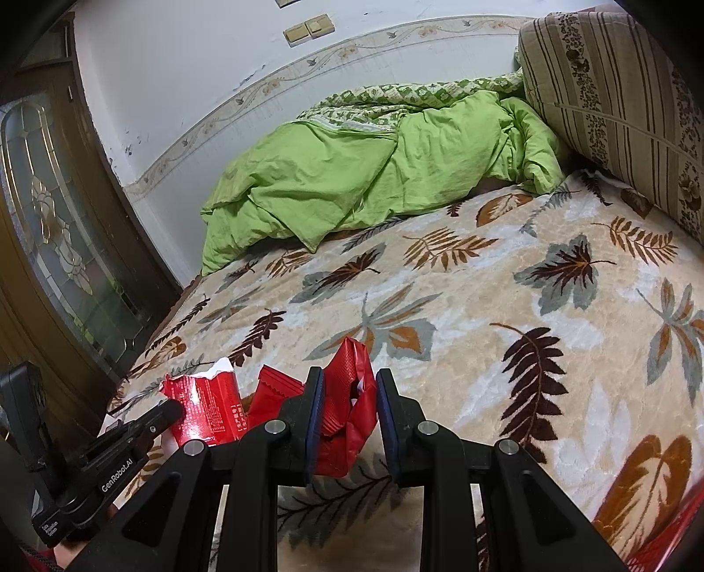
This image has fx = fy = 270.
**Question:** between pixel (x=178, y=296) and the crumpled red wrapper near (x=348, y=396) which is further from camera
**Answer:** Pixel (x=178, y=296)

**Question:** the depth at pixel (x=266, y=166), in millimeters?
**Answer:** 588 mm

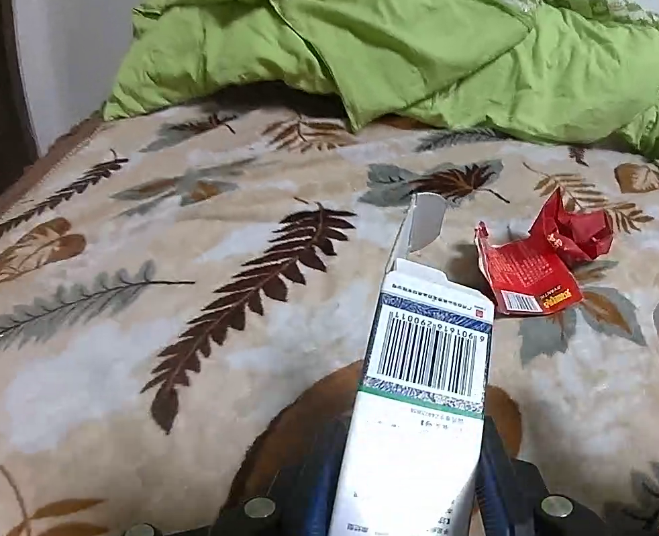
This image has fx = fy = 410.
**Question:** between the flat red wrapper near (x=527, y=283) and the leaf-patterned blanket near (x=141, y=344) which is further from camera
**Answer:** The flat red wrapper

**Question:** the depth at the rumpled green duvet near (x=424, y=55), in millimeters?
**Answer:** 495 mm

